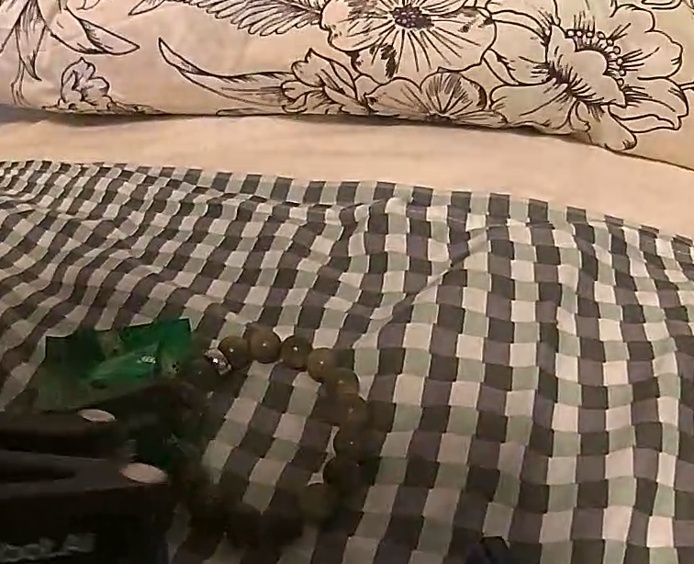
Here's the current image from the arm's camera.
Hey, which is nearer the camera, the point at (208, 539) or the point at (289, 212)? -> the point at (208, 539)
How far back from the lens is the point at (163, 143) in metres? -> 0.365 metres
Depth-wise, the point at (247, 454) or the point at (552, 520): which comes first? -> the point at (552, 520)
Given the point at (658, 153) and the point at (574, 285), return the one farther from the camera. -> the point at (658, 153)
